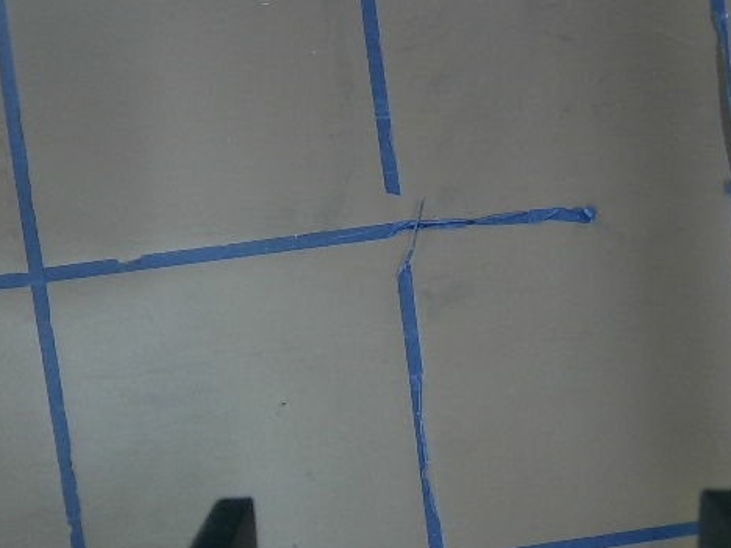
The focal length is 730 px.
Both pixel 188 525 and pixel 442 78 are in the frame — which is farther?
pixel 188 525

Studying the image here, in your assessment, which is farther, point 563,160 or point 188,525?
point 188,525

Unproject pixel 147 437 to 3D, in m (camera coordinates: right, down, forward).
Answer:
(-0.149, 0.112, 0.514)

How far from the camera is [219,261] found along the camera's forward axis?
19.73 inches

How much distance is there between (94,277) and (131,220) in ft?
0.151

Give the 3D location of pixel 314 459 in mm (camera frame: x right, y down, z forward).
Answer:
(-35, 129, 513)

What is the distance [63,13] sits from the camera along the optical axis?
1.598 feet

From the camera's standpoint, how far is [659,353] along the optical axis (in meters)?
0.500

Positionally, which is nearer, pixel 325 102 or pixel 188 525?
pixel 325 102

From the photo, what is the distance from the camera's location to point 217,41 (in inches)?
19.15

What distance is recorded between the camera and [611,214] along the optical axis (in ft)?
1.611

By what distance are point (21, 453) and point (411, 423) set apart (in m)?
0.268

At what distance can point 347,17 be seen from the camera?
1.584ft

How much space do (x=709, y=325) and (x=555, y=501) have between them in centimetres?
16.6

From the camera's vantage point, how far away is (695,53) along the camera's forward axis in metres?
0.479

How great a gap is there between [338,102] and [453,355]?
0.191 m

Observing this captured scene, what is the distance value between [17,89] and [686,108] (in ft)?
1.479

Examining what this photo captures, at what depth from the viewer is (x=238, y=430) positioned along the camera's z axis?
1.682 ft

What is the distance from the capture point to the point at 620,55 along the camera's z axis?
1.576ft

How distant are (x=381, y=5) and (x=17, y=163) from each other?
0.867 feet

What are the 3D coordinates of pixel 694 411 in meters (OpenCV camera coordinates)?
(0.233, 0.098, 0.504)
